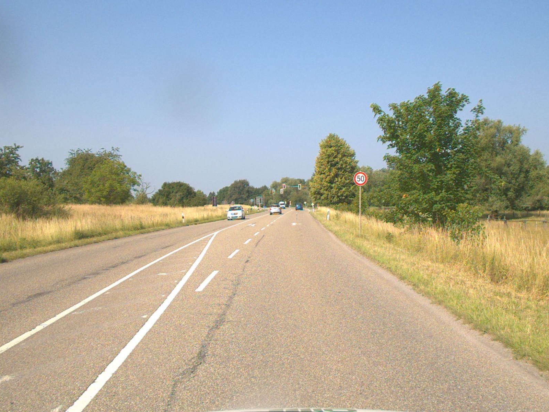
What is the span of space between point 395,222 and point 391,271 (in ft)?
36.4

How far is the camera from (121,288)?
34.1 feet

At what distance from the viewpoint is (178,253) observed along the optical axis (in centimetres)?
1764

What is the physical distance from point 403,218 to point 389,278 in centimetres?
1241

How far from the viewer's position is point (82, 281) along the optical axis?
11.4 meters

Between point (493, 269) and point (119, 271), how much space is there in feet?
27.5

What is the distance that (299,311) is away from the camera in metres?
8.11

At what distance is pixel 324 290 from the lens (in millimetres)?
9965

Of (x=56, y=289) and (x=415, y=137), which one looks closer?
(x=56, y=289)

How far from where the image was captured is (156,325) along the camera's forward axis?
7.13 m

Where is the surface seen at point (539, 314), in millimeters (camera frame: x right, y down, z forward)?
(3680, 1428, 7629)

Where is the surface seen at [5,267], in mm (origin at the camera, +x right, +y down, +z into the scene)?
(-6680, 1460, 13873)

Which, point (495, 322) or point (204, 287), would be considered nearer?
point (495, 322)

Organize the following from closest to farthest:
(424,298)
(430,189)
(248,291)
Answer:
(424,298), (248,291), (430,189)

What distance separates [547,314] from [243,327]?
433 centimetres

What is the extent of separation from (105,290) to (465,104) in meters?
17.7

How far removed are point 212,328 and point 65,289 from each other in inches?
179

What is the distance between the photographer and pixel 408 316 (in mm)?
7856

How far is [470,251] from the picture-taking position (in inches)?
554

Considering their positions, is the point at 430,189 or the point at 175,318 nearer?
the point at 175,318

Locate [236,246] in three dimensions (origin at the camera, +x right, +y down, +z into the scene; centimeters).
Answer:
(-140, 143, 2057)

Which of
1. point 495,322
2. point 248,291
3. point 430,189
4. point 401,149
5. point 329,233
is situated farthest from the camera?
point 329,233

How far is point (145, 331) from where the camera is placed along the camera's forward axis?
6789 millimetres
